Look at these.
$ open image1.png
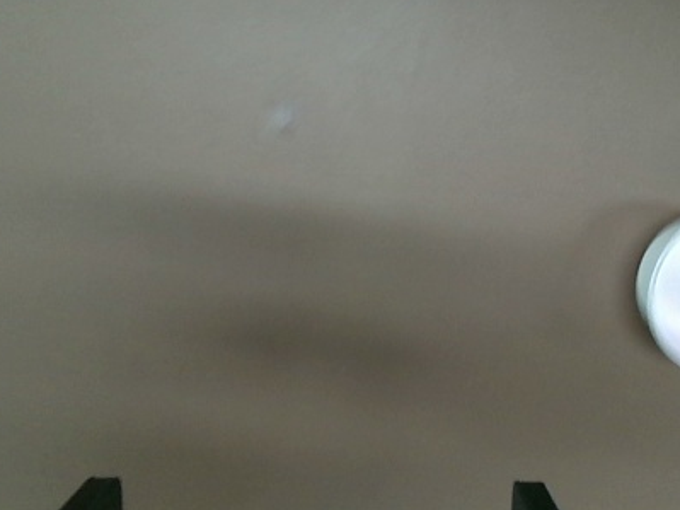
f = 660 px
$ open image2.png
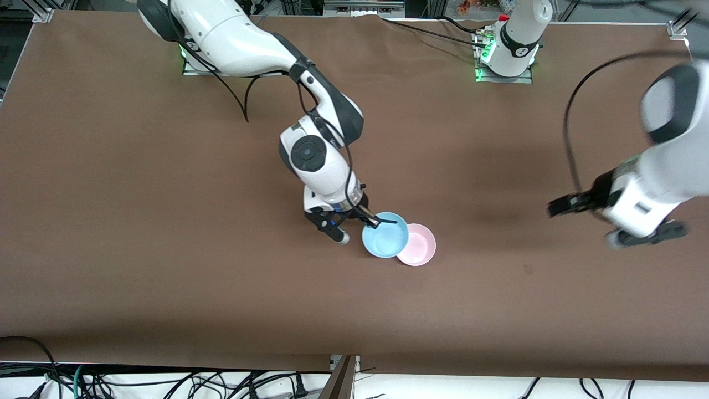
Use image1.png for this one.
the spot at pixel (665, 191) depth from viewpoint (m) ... 0.49
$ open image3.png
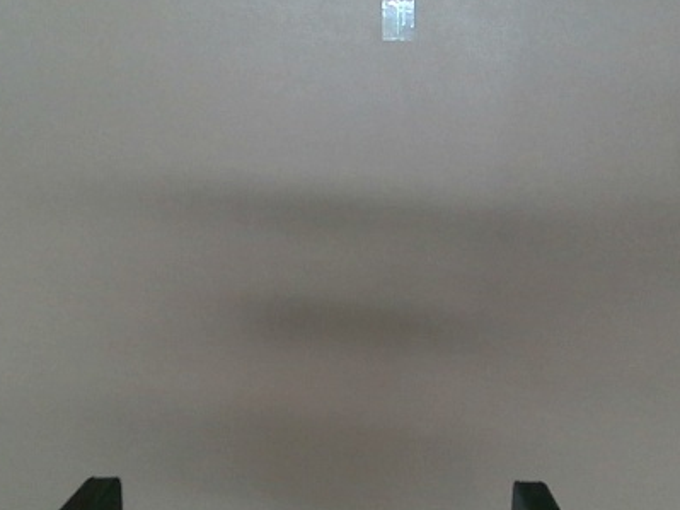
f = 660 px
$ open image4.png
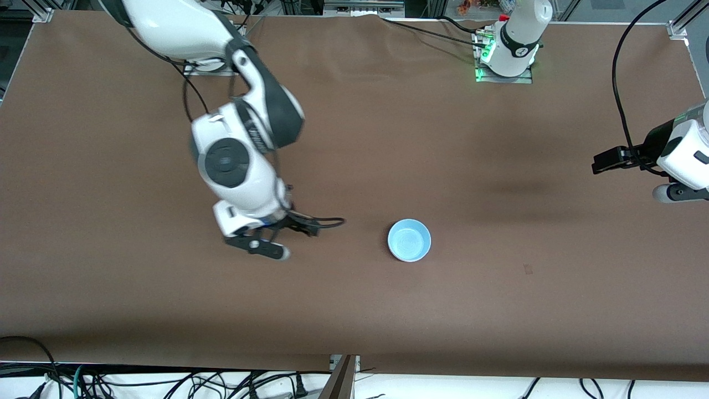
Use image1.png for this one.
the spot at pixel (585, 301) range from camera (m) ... 0.50
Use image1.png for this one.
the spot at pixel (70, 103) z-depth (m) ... 0.46
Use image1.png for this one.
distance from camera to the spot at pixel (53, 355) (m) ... 0.50
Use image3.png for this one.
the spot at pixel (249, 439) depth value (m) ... 0.59
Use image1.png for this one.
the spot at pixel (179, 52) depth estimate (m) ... 0.46
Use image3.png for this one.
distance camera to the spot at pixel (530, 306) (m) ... 0.54
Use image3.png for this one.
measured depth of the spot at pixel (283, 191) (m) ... 0.53
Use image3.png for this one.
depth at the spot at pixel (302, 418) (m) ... 0.58
